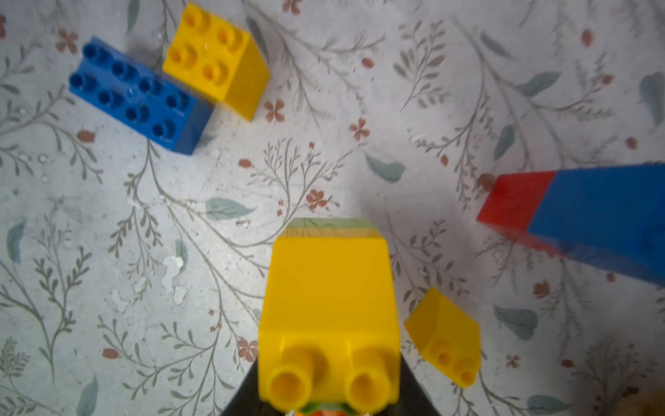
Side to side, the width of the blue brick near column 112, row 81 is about 3.0 cm.
